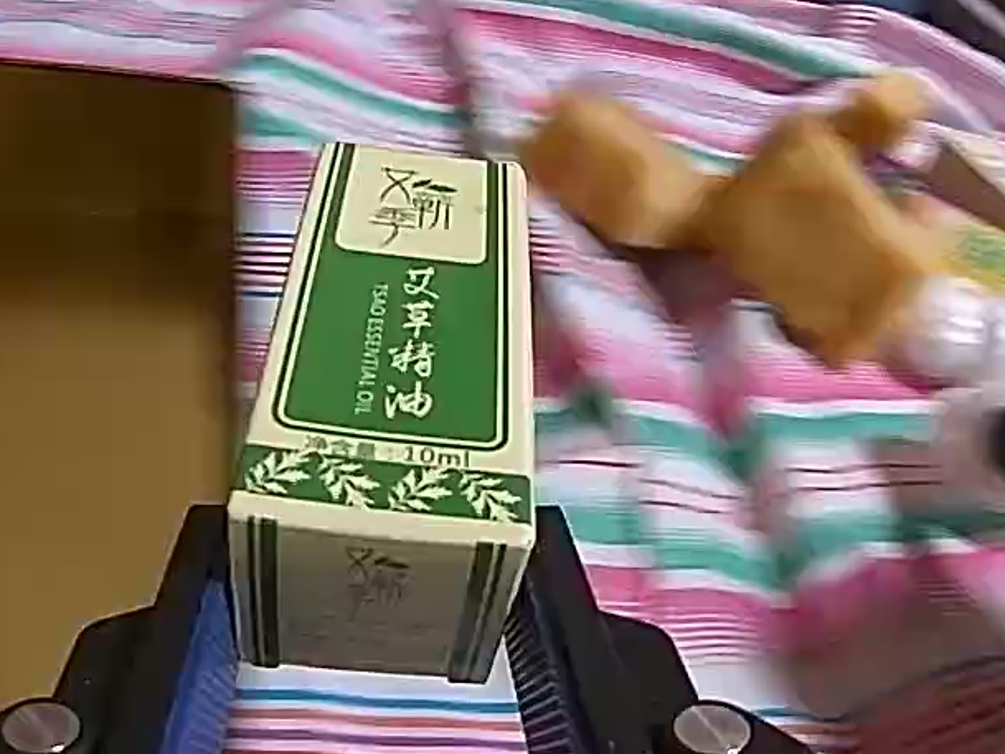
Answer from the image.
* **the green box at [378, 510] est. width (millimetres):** 30
